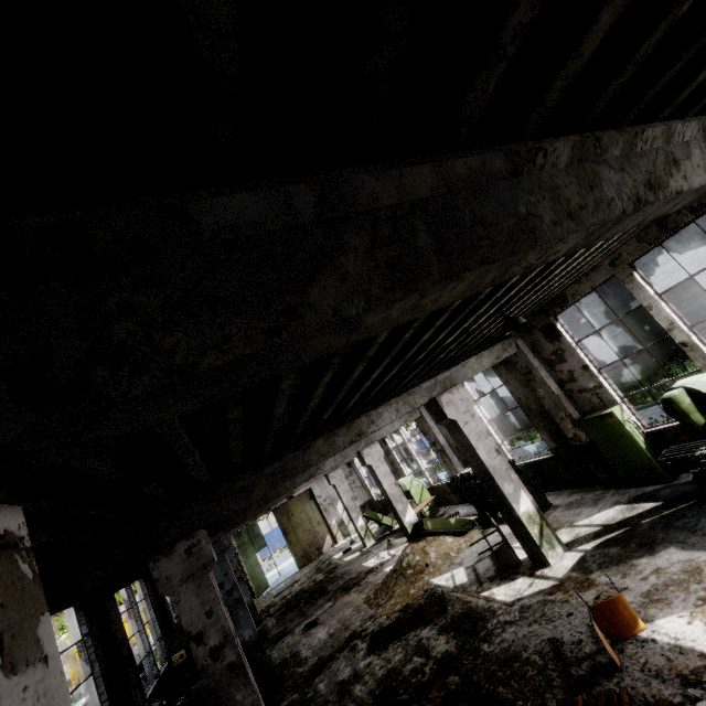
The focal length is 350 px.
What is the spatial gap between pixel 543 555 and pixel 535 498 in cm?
279

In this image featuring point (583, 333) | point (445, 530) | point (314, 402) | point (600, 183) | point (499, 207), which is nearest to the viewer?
point (499, 207)

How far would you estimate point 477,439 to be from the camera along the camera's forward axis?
7.77m

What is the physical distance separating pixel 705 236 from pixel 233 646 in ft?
62.1

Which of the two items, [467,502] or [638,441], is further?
[467,502]

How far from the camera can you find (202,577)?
541 cm

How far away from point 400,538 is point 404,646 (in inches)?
325

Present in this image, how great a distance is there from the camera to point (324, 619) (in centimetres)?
1125

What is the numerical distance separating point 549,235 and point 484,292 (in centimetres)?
280

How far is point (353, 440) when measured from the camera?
712 centimetres

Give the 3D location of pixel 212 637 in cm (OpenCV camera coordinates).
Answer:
(-205, 413, 514)

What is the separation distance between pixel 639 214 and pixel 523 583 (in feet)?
24.4

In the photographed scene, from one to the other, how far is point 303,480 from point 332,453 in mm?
5987

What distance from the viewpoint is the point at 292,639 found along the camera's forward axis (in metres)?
11.2

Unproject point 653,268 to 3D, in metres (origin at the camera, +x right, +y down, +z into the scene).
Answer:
(12.57, -3.53, 14.76)

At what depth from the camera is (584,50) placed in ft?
4.84

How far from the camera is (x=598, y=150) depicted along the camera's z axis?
1.80 m

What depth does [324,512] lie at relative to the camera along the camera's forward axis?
23.2m

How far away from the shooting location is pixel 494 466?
7602 mm

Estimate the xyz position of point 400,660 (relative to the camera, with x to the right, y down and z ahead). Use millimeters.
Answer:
(931, 5963, 6852)

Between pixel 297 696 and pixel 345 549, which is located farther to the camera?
pixel 345 549

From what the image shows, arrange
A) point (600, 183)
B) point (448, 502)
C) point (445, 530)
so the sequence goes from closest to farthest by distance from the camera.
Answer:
point (600, 183) < point (445, 530) < point (448, 502)

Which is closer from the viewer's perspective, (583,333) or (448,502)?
(448,502)
